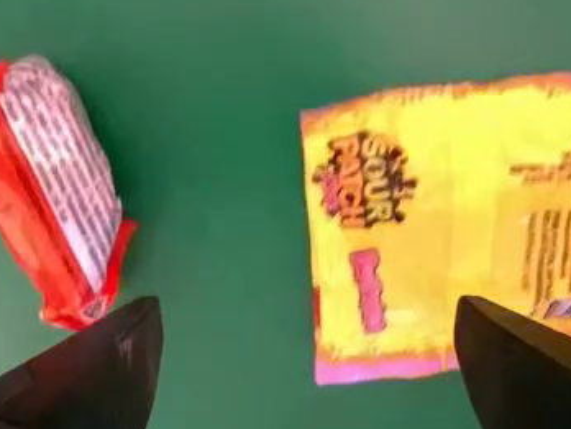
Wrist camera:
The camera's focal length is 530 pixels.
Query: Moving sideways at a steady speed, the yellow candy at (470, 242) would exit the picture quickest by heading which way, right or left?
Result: right
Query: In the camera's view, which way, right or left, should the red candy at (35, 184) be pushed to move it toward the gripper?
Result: right
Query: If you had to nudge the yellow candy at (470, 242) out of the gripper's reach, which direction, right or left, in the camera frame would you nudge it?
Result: right
